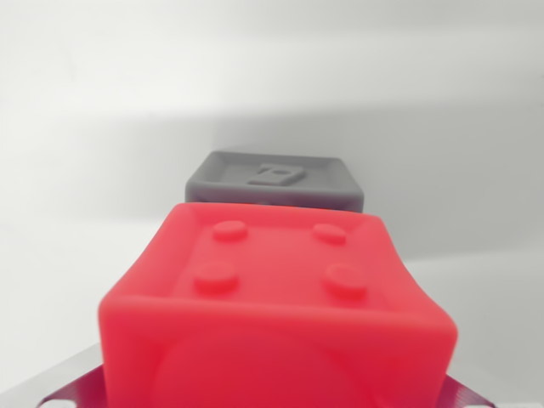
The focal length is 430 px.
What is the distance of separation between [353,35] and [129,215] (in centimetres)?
11.9

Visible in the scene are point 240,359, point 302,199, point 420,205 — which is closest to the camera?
point 240,359

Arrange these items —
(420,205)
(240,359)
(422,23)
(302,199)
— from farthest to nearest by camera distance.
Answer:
(420,205)
(422,23)
(302,199)
(240,359)

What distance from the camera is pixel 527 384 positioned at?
0.21 m

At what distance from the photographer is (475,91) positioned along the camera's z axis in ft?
0.56

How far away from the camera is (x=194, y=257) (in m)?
0.08

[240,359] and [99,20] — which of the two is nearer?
[240,359]

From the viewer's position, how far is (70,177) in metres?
0.18

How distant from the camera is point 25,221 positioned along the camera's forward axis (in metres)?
0.19

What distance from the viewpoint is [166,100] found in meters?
0.17

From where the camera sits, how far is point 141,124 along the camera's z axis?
0.579 ft

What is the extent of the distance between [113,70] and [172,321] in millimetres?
136

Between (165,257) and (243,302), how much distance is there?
1.9 centimetres

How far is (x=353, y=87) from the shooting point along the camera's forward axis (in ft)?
0.56

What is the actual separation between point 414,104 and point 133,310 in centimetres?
14.4

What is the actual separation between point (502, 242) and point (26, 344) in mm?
225

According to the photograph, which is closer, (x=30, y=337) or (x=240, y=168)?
(x=240, y=168)

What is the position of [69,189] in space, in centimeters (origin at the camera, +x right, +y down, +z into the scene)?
(-8.9, -0.7, 18.5)

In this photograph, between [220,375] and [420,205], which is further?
[420,205]

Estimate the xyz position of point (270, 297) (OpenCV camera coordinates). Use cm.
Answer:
(-0.1, 1.5, 6.9)

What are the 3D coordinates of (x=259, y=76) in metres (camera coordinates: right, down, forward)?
(-0.007, -0.051, 0.170)

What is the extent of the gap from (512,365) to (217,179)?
0.17m

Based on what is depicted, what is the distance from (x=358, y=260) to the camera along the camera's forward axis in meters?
0.08
